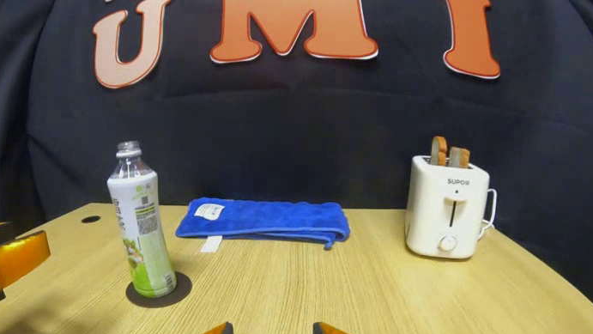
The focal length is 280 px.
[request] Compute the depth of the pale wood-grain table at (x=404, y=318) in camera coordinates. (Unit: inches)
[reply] The depth is 10 inches.
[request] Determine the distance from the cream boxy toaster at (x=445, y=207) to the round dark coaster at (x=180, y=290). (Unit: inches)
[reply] roughly 17 inches
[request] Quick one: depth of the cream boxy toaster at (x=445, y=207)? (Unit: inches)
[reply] That's 16 inches.
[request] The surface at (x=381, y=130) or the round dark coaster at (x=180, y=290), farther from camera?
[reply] The surface at (x=381, y=130).
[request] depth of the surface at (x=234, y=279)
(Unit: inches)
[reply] About 14 inches.
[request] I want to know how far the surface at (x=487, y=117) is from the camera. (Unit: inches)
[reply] Looks like 23 inches.
